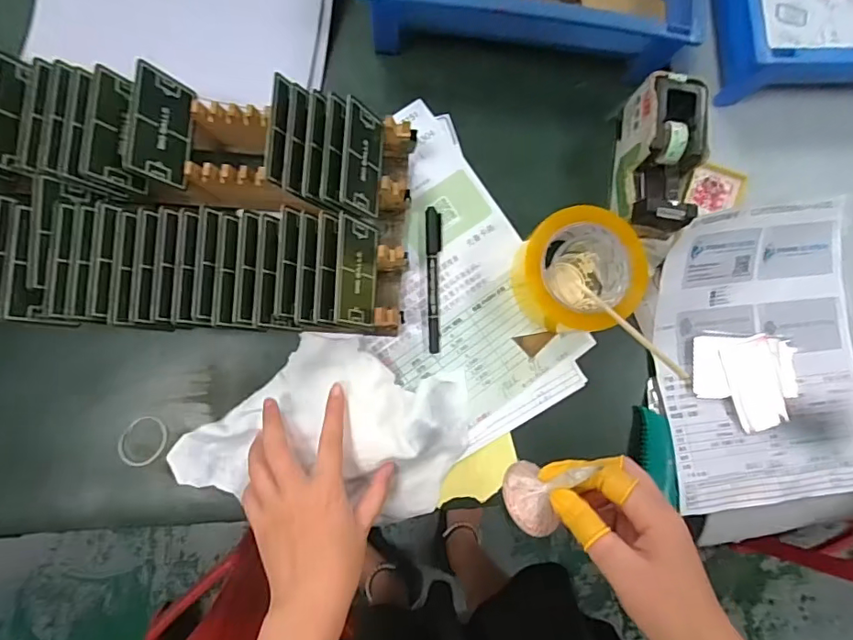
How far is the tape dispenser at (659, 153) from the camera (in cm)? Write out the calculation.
Edge pixels: (671, 72), (650, 237)
True size parallel to the image plane: about 15.6 cm
Size in the image = sqrt((671 - 650)^2 + (237 - 72)^2) = 166 px
Focal length: about 520 px
Depth = focal length * true size / size in the image = 520 * 15.6 / 166 = 48.9 cm
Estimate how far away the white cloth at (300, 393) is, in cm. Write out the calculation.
Edge pixels: (171, 448), (440, 491)
True size parallel to the image plane: about 24.0 cm
Size in the image = sqrt((440 - 171)^2 + (491 - 448)^2) = 272 px
Depth = focal length * true size / size in the image = 520 * 24.0 / 272 = 45.9 cm
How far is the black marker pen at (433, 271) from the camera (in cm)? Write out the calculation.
Edge pixels: (433, 206), (433, 354)
True size parallel to the image plane: about 14.0 cm
Size in the image = 354 - 206 = 148 px
Depth = focal length * true size / size in the image = 520 * 14.0 / 148 = 49.2 cm
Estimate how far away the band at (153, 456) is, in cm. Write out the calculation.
Edge pixels: (142, 416), (142, 467)
True size parallel to the image plane: about 4.5 cm
Size in the image = 467 - 416 = 51 px
Depth = focal length * true size / size in the image = 520 * 4.5 / 51 = 45.9 cm
